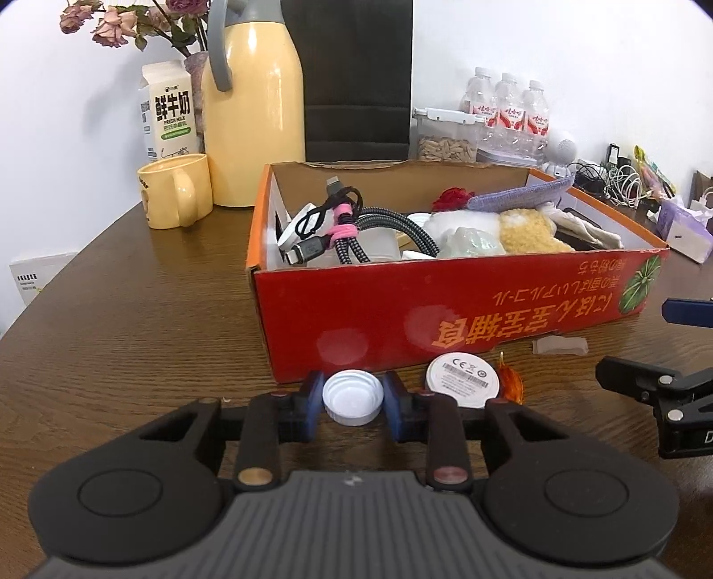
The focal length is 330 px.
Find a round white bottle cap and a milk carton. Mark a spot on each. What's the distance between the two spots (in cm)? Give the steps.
Round white bottle cap: pixel (352, 394), depth ≈ 13.5 cm
Milk carton: pixel (164, 93), depth ≈ 36.9 cm
Difference across the image ≈ 44.8 cm
Depth difference = 36.9 − 13.5 = 23.4 cm
Total distance = √(difference across the image² + depth difference²) = √(44.8² + 23.4²) = 50.5 cm
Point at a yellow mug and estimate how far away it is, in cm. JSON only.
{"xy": [177, 196], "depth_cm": 31.3}
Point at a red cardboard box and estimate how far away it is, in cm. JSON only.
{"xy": [367, 316], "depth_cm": 15.4}
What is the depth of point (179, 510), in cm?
4.4
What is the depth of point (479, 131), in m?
0.47
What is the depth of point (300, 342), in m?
0.16
